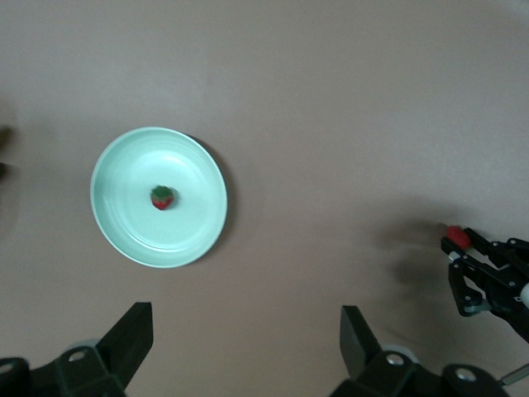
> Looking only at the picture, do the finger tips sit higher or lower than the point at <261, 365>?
higher
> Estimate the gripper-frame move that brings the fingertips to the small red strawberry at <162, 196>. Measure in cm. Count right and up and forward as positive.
[-13.5, 4.5, 28.2]
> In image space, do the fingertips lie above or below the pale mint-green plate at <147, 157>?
below
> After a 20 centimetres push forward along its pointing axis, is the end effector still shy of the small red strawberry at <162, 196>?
yes
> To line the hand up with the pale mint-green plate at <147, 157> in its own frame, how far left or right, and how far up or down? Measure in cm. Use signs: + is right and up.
[-16.2, 10.0]
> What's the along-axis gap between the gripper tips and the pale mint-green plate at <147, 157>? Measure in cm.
30.4
